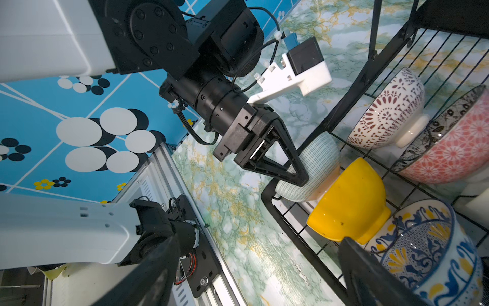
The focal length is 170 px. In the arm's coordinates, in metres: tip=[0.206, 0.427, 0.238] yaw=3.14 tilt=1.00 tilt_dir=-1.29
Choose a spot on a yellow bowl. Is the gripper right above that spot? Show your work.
Yellow bowl: at (349, 201)
Where the gripper would land: (308, 245)
Gap right in the image ≈ 0.061 m
Gap up in the image ≈ 0.041 m
Image right, in the arm's axes = (cos(yaw), sin(yaw)) = (cos(3.14), sin(3.14)) = (-1.000, 0.002)
Image up, in the arm's axes = (-sin(yaw), cos(yaw)) = (-0.002, -1.000)
Move = gap right × image right + gap up × image up = 0.061 × (-1.000, 0.002) + 0.041 × (-0.002, -1.000) = (-0.061, -0.041) m
New position = tip + move = (0.206, 0.427) + (-0.061, -0.041) = (0.145, 0.386) m
Length of the move = √((-0.061)² + (-0.041)²) = 0.073 m
Lined up (within 0.02 m)? 0.073 ≥ 0.02, so no
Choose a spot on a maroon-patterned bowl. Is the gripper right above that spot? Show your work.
Maroon-patterned bowl: at (389, 111)
Where the gripper would land: (308, 245)
Gap right in the image ≈ 0.123 m
Gap up in the image ≈ 0.131 m
Image right, in the arm's axes = (cos(yaw), sin(yaw)) = (cos(3.14), sin(3.14)) = (-1.000, 0.002)
Image up, in the arm's axes = (-sin(yaw), cos(yaw)) = (-0.002, -1.000)
Move = gap right × image right + gap up × image up = 0.123 × (-1.000, 0.002) + 0.131 × (-0.002, -1.000) = (-0.123, -0.131) m
New position = tip + move = (0.206, 0.427) + (-0.123, -0.131) = (0.083, 0.296) m
Length of the move = √((-0.123)² + (-0.131)²) = 0.180 m
Lined up (within 0.02 m)? 0.180 ≥ 0.02, so no
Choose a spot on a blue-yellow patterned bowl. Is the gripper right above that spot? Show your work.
Blue-yellow patterned bowl: at (423, 251)
Where the gripper would land: (308, 245)
Gap right in the image ≈ 0.130 m
Gap up in the image ≈ -0.005 m
Image right, in the arm's axes = (cos(yaw), sin(yaw)) = (cos(3.14), sin(3.14)) = (-1.000, 0.002)
Image up, in the arm's axes = (-sin(yaw), cos(yaw)) = (-0.002, -1.000)
Move = gap right × image right + gap up × image up = 0.130 × (-1.000, 0.002) + (-0.005) × (-0.002, -1.000) = (-0.130, 0.005) m
New position = tip + move = (0.206, 0.427) + (-0.130, 0.005) = (0.076, 0.432) m
Length of the move = √((-0.130)² + 0.005²) = 0.130 m
Lined up (within 0.02 m)? 0.130 ≥ 0.02, so no
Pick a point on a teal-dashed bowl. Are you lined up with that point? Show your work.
Teal-dashed bowl: at (312, 161)
Where the gripper would land: (308, 245)
Gap right in the image ≈ 0.030 m
Gap up in the image ≈ 0.090 m
Image right, in the arm's axes = (cos(yaw), sin(yaw)) = (cos(3.14), sin(3.14)) = (-1.000, 0.002)
Image up, in the arm's axes = (-sin(yaw), cos(yaw)) = (-0.002, -1.000)
Move = gap right × image right + gap up × image up = 0.030 × (-1.000, 0.002) + 0.090 × (-0.002, -1.000) = (-0.030, -0.090) m
New position = tip + move = (0.206, 0.427) + (-0.030, -0.090) = (0.176, 0.337) m
Length of the move = √((-0.030)² + (-0.090)²) = 0.095 m
Lined up (within 0.02 m)? 0.095 ≥ 0.02, so no
